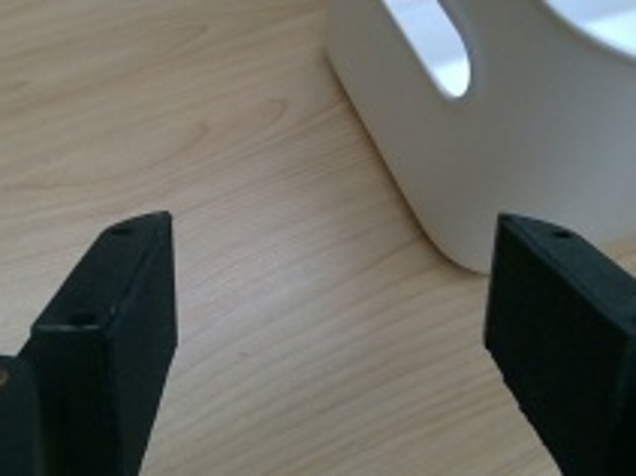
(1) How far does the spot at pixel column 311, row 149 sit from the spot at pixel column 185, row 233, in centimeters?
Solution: 7.6 cm
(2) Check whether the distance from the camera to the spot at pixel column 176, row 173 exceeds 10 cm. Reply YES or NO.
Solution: YES
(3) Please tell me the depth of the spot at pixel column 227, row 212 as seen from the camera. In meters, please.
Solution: 0.298 m
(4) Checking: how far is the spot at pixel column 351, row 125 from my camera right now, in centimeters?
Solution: 32.9 cm
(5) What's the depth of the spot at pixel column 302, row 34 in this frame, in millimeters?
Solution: 353 mm
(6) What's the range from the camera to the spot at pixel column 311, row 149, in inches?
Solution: 12.6 in
